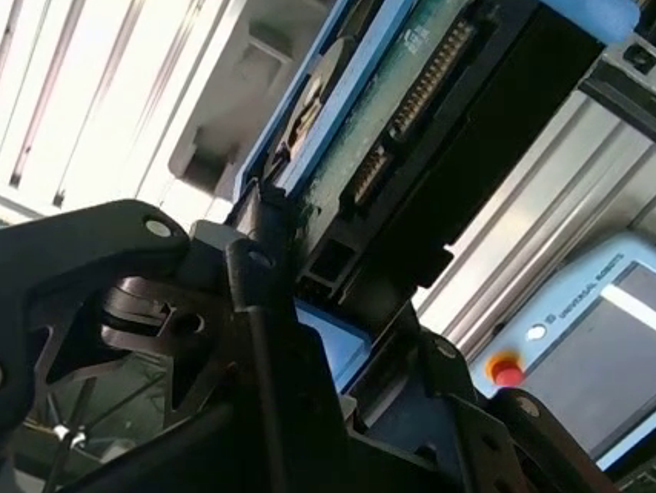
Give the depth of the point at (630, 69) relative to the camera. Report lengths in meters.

About 0.347 m from the camera.

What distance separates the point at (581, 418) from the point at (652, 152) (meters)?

0.288 m or so.

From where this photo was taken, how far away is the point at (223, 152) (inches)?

It's roughly 20.4 in from the lens.

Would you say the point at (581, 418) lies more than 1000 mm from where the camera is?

No

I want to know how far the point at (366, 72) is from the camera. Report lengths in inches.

Approximately 5.8 in.

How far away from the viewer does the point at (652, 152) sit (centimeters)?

Maybe 56.3 cm.

